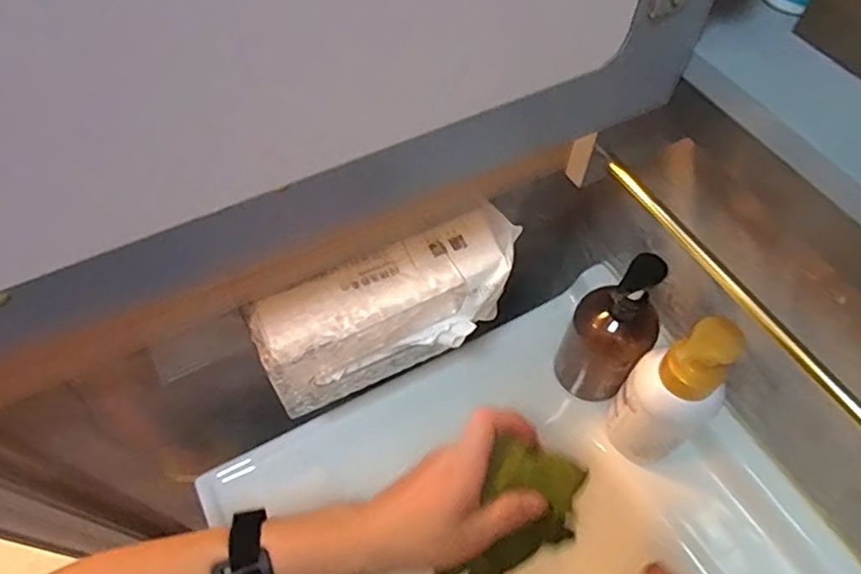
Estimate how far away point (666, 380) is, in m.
0.49
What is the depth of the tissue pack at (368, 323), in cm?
51.9
